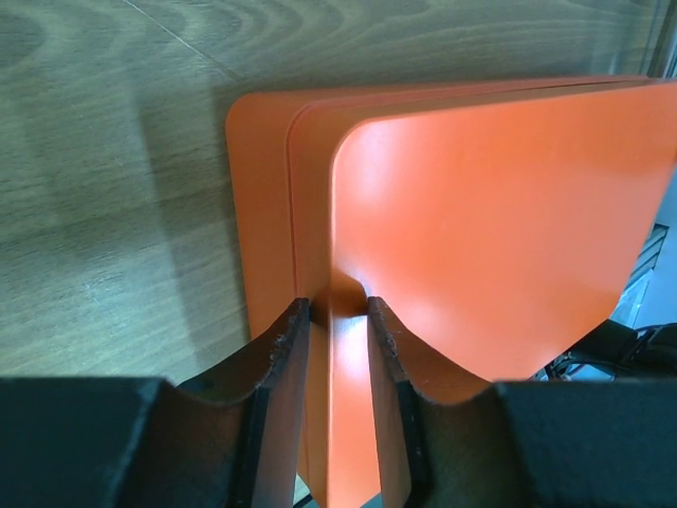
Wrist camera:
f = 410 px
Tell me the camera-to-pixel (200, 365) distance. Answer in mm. 205
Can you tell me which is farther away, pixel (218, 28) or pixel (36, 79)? pixel (218, 28)
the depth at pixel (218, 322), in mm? 203
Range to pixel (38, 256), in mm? 147
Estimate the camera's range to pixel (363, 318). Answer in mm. 147
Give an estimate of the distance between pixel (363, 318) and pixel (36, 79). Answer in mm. 132
